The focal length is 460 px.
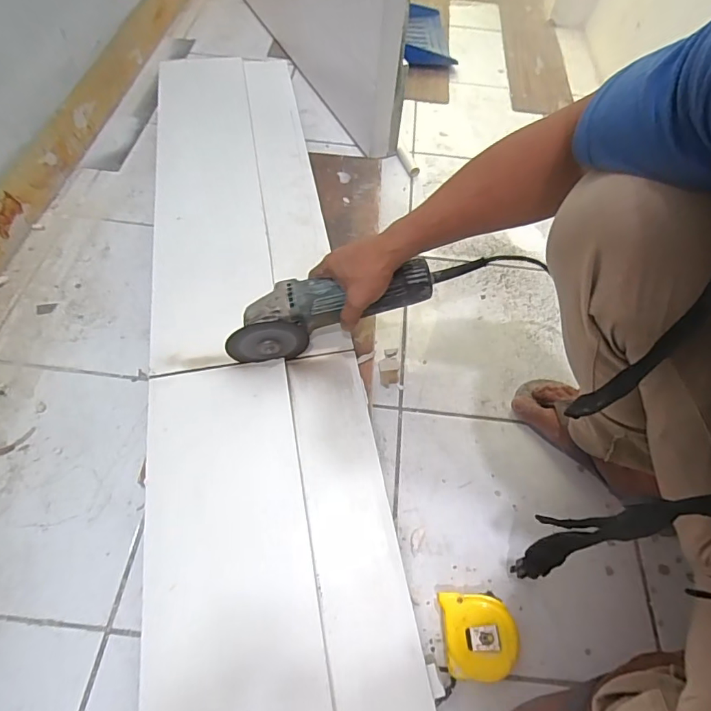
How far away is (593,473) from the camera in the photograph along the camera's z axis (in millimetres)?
605

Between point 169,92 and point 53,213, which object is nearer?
point 53,213

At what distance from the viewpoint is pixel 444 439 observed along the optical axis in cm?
61.9

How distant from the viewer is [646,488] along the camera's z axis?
57.5 centimetres

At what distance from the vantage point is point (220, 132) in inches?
33.69

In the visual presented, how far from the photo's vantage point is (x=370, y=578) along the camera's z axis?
19.49 inches

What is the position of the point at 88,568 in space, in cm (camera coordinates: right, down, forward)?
(-29.9, 23.8, 51.3)

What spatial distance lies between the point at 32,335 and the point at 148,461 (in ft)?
0.988

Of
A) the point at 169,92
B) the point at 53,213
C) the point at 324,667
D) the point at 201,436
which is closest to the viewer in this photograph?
the point at 324,667

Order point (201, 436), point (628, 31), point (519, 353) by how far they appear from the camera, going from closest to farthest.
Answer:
1. point (201, 436)
2. point (519, 353)
3. point (628, 31)

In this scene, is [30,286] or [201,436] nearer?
[201,436]

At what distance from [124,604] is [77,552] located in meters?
0.083

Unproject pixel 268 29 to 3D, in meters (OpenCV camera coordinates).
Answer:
(-0.218, -0.821, 1.156)

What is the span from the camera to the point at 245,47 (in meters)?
1.118

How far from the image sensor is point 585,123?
34.0cm

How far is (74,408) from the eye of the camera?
0.612 meters

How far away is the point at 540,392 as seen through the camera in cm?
64.3

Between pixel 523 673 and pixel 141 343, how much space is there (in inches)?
24.82

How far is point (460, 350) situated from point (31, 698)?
639 mm

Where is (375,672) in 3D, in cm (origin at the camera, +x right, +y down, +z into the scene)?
(2.0, 30.9, 44.7)

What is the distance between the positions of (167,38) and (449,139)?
0.720 meters

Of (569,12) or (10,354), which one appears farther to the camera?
(569,12)

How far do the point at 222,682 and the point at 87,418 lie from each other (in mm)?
364
